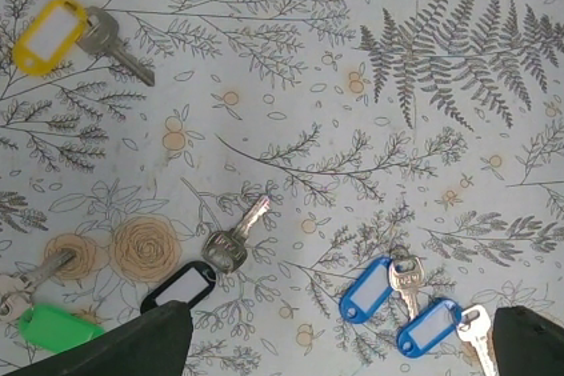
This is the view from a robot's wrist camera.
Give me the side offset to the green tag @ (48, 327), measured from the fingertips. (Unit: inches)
Left: 6.5 in.
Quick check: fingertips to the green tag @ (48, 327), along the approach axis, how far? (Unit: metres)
0.069 m.
